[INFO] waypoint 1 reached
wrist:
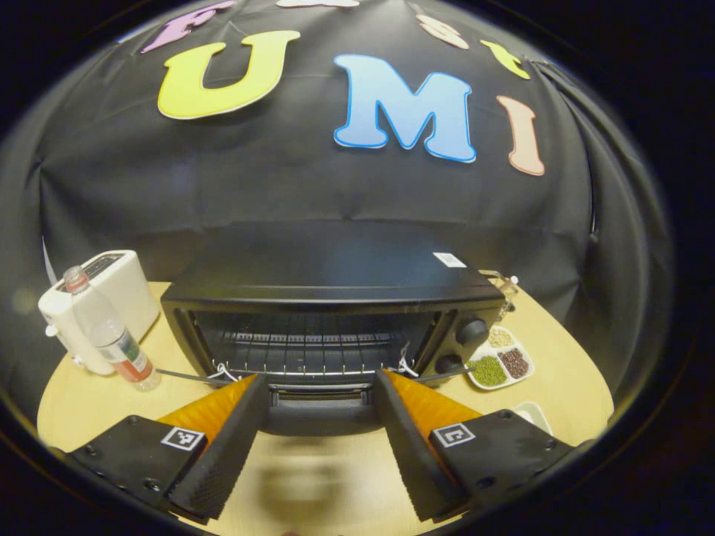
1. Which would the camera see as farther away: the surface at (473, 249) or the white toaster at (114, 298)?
The surface at (473, 249).
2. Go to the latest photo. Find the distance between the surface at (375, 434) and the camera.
Approximately 23.6 cm.
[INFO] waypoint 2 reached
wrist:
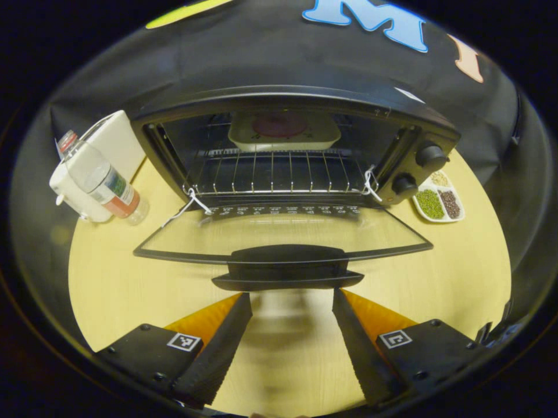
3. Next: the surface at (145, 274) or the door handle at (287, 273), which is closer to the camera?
The door handle at (287, 273).
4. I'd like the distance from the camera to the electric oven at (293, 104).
Approximately 12.4 cm.
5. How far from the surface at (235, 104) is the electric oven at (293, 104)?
Approximately 4.5 cm.
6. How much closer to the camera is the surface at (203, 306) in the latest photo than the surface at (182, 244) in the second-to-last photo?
22.6 cm.
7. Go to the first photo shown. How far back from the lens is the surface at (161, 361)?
Approximately 27.0 cm.
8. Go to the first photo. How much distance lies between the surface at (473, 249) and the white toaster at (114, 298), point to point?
Approximately 80.5 cm.
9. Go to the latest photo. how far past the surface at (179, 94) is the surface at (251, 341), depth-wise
Approximately 6.1 cm.
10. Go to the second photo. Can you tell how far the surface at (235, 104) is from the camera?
Approximately 12.2 cm.
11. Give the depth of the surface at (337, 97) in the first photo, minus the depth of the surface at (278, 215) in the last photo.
8.1 cm.
